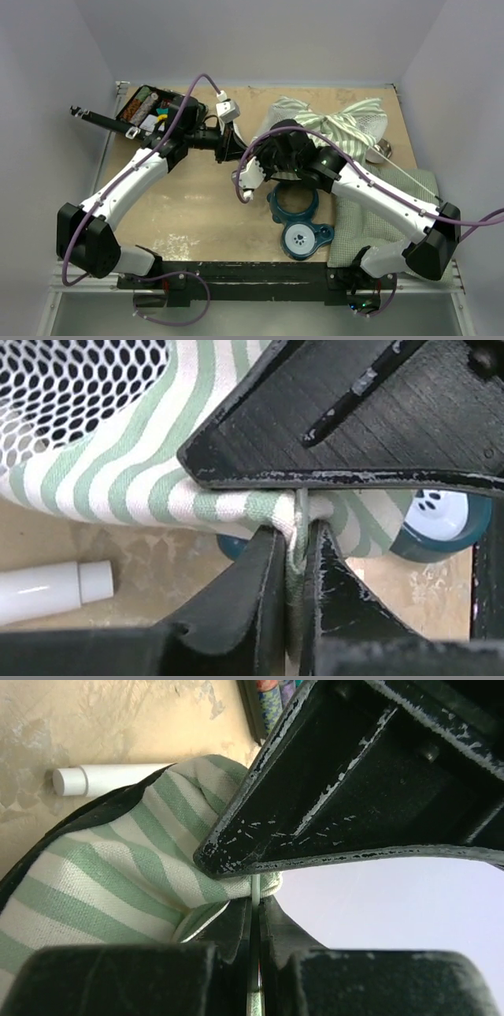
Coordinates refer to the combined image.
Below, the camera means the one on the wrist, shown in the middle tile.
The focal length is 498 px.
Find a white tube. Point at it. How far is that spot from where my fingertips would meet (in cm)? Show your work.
Where the fingertips would meet: at (298, 529), depth ≈ 14.8 cm
White tube: at (13, 592), depth ≈ 30.2 cm
Ahead = object depth − fingertip depth = 30.2 − 14.8 = 15.4 cm
Right of the fingertips ≈ -18.5 cm
Down from the fingertips ≈ 6.5 cm
Straight-line distance = √(ahead² + right² + down²) = √(15.4² + (-18.5)² + 6.5²) = 24.9 cm
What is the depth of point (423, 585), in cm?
42.8
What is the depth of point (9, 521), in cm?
34.4
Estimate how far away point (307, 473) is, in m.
0.122
